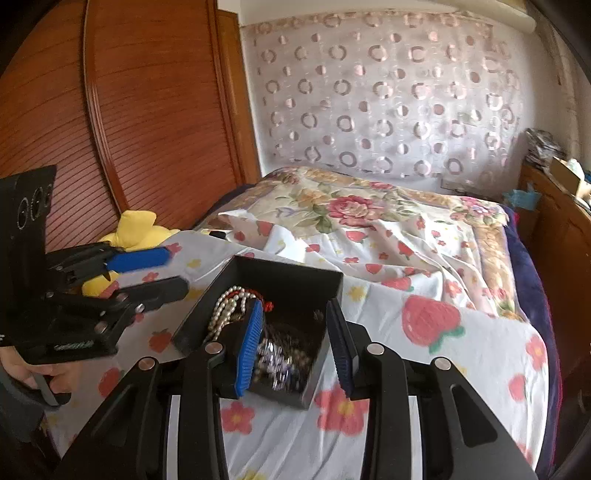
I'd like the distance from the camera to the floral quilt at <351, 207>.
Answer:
38.9in
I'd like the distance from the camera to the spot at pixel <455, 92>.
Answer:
41.5in
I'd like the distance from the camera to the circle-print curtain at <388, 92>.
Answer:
52.4in
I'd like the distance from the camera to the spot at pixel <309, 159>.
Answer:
78.8in
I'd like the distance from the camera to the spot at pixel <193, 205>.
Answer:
40.1in
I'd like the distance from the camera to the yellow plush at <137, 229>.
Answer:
22.3in
